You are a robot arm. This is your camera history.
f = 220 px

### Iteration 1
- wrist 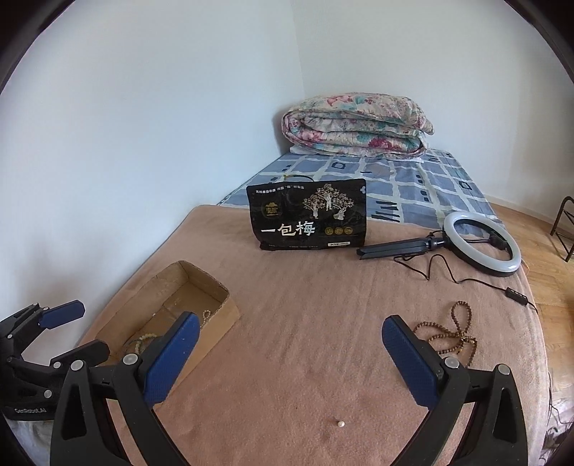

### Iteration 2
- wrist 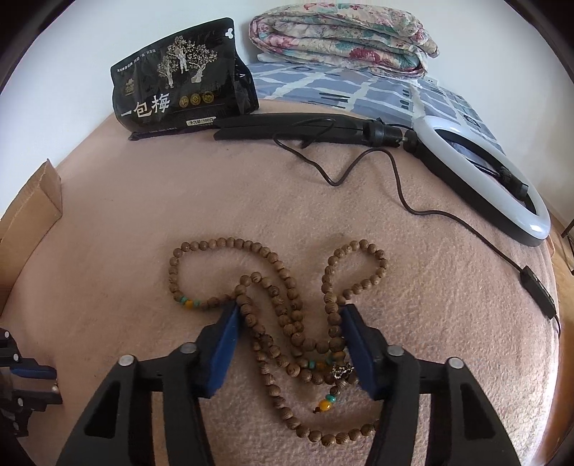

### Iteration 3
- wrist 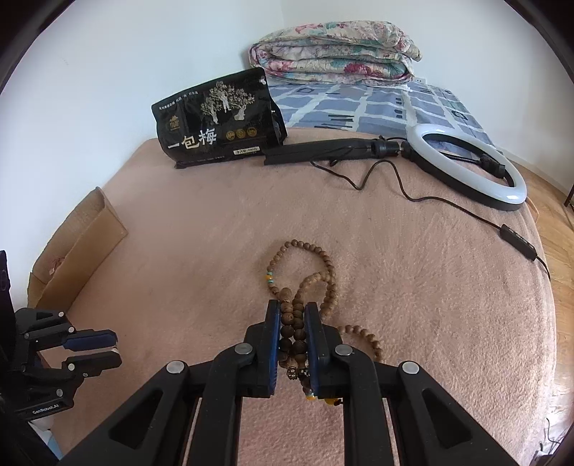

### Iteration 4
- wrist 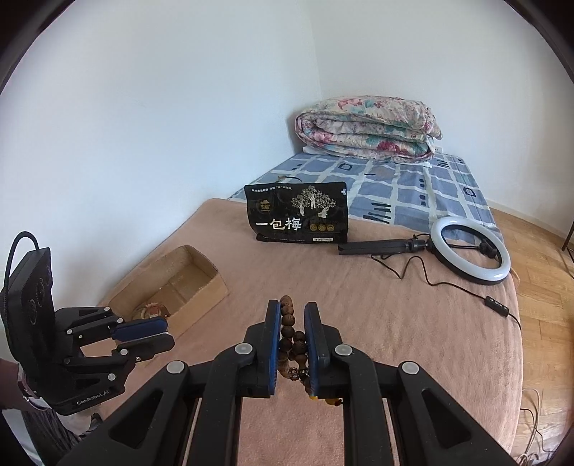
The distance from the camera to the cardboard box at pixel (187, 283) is forty-seven centimetres.
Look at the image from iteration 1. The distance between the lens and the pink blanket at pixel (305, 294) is thirty-eight centimetres.
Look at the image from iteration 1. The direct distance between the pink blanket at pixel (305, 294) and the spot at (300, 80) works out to one hundred forty-four centimetres.
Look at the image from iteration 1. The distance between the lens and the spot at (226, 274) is forty-five centimetres.
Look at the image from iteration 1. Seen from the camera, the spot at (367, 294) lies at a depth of thirty-six centimetres.
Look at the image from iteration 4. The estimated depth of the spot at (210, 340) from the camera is thirty-six centimetres.
